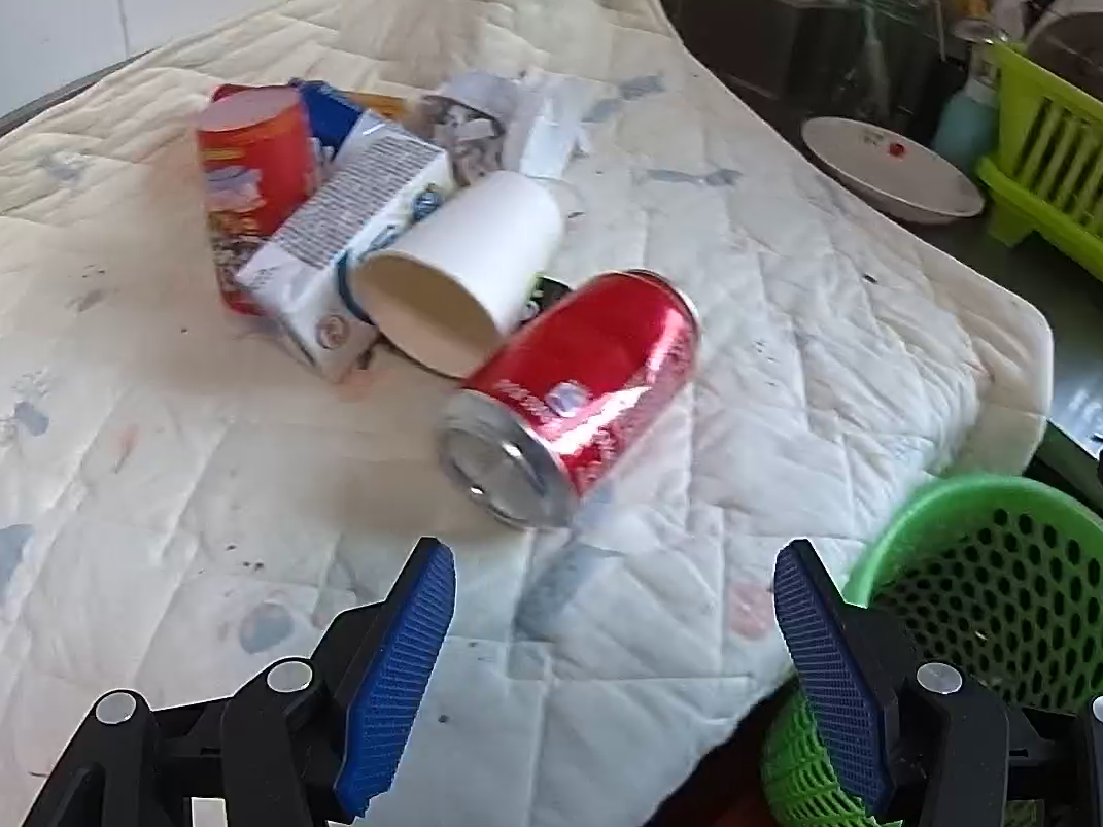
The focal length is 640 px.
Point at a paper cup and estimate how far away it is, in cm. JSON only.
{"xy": [446, 293], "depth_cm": 25.3}
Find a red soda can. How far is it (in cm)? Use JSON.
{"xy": [549, 414], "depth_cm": 21.3}
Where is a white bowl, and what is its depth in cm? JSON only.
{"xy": [875, 163], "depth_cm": 56.9}
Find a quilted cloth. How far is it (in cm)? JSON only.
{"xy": [97, 484], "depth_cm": 22.1}
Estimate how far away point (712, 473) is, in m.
0.280
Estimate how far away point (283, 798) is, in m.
0.052
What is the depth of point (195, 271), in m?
0.330
